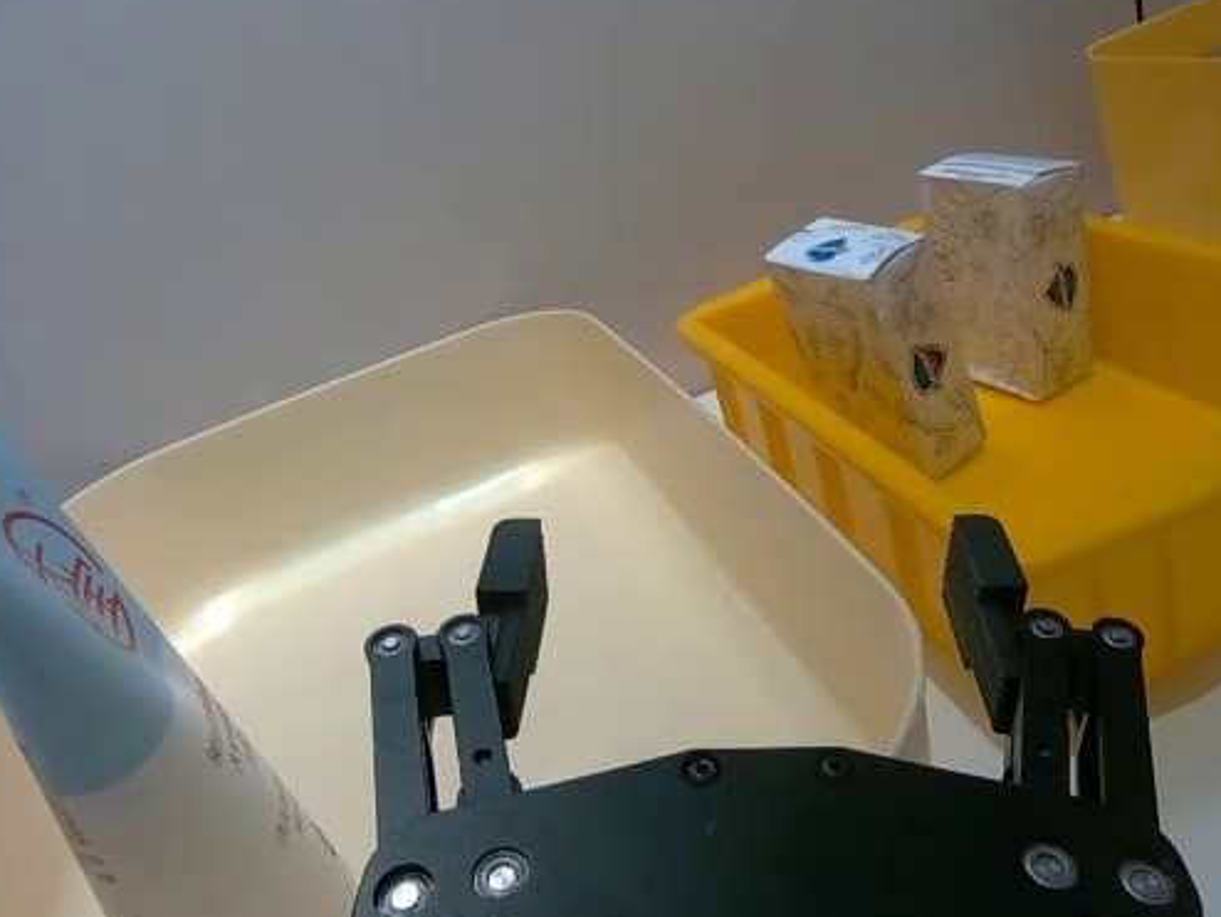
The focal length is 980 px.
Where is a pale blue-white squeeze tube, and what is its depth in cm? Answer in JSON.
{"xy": [203, 856], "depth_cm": 20.1}
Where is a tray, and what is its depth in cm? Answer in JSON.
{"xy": [713, 619], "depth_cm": 35.4}
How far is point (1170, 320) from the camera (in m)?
0.390
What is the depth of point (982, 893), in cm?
11.0
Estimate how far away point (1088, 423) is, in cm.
40.4
